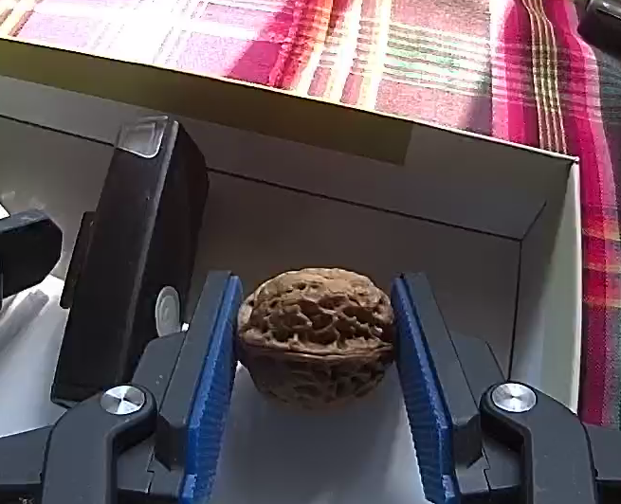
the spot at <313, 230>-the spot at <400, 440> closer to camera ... The spot at <400, 440>.
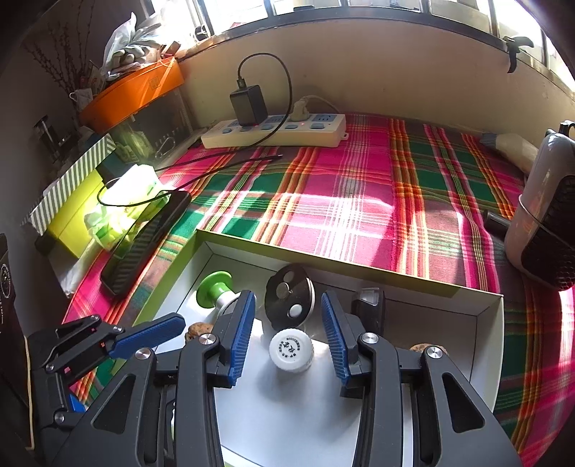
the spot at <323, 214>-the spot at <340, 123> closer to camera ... The spot at <323, 214>.
